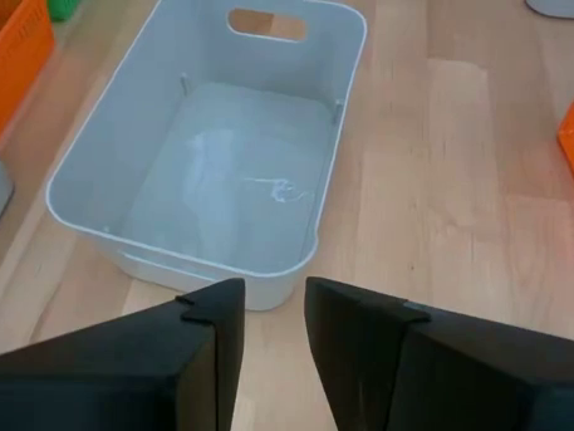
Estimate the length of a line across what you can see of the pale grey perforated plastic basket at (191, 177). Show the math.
Actual span ≈ 17.0 cm
Edge pixels: (93, 109), (332, 165)
Span in the image = √((332 - 93)² + (165 - 109)²) = 245 px
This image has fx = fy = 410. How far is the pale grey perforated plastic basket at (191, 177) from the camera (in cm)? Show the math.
Depth = focal length · actual span / span in the image = 410 · 17.0 / 245 = 28.4 cm
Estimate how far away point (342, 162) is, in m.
0.31
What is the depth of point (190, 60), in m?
0.33
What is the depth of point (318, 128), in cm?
32.3
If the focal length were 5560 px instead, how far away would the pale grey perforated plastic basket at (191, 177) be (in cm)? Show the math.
Depth = focal length · actual span / span in the image = 5560 · 17.0 / 245 = 385.8 cm
